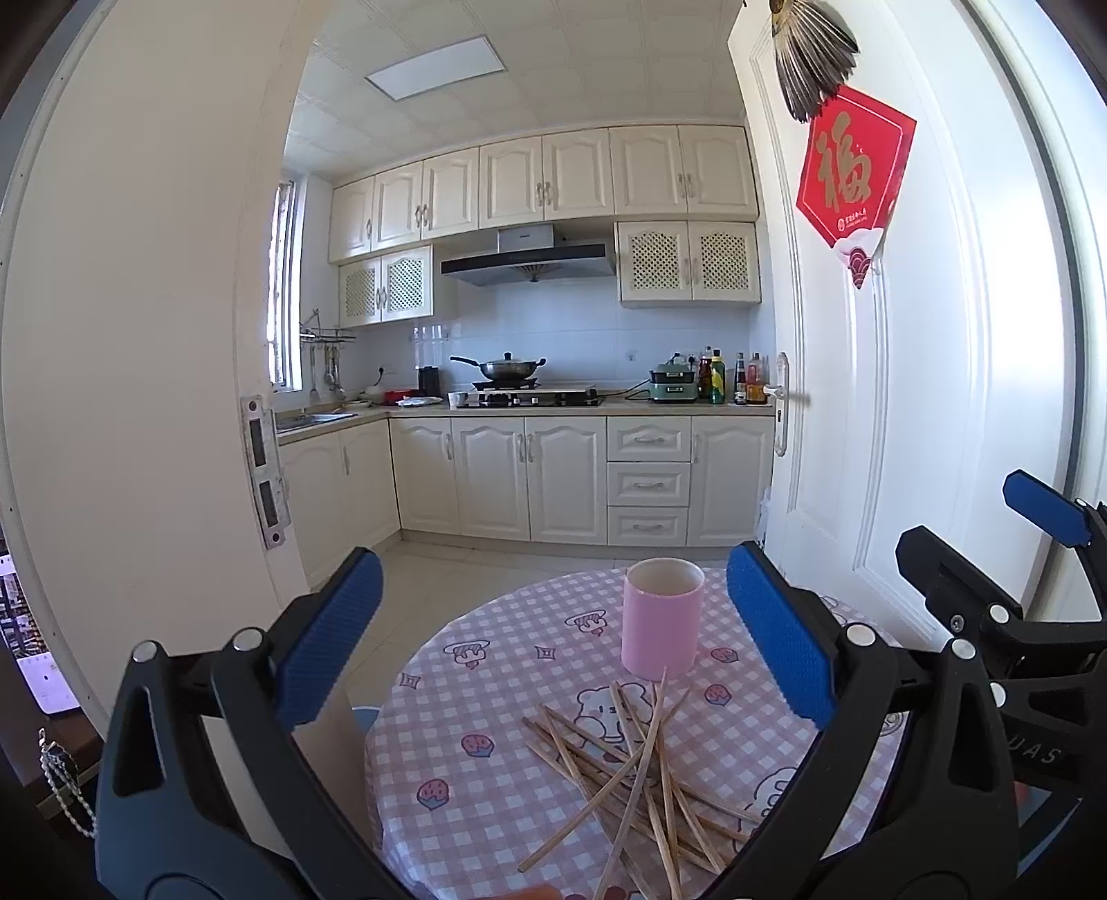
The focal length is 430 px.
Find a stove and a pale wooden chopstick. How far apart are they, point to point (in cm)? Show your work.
Stove: pixel (566, 395), depth ≈ 217.3 cm
Pale wooden chopstick: pixel (651, 739), depth ≈ 26.8 cm
Gap in the image plane ≈ 40.9 cm
Depth gap = 217.3 - 26.8 = 190.5 cm
Total distance = √(gap in the image plane² + depth gap²) = √(40.9² + 190.5²) = 194.8 cm
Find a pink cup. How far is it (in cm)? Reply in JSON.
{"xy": [666, 610], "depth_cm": 35.2}
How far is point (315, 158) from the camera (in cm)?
185.5
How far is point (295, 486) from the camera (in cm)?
152.3
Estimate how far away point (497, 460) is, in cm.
213.6
